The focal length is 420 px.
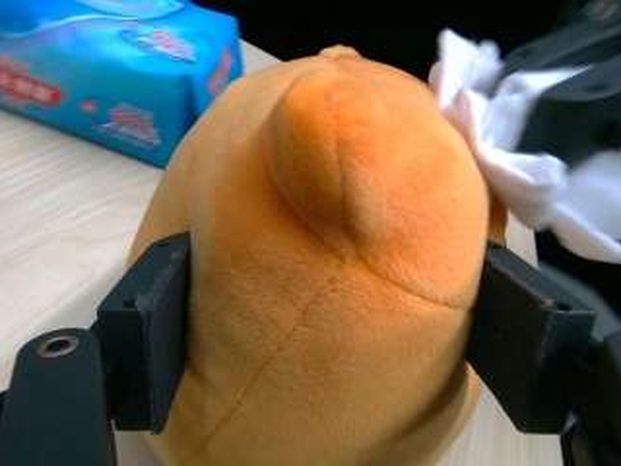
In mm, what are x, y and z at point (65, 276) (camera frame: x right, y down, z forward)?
(-104, 18, 172)

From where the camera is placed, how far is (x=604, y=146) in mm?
99

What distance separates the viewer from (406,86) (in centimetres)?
8.6

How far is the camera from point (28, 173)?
203 mm

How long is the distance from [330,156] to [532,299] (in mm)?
42

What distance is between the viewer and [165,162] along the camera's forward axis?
0.240m

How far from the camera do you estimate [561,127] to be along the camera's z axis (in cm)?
9.0

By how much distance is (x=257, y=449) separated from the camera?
0.264 ft

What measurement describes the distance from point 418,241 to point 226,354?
0.042 metres

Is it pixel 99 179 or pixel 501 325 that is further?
pixel 99 179

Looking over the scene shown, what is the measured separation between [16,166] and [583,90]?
0.769 ft

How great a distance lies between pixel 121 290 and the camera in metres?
0.070

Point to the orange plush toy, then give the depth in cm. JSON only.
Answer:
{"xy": [330, 282], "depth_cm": 7.4}

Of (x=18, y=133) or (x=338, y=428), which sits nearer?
(x=338, y=428)

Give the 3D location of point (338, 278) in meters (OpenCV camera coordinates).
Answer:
(0.005, 0.008, 0.074)

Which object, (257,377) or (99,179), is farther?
(99,179)

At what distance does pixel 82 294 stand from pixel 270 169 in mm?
131

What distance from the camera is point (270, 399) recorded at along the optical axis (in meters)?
0.078
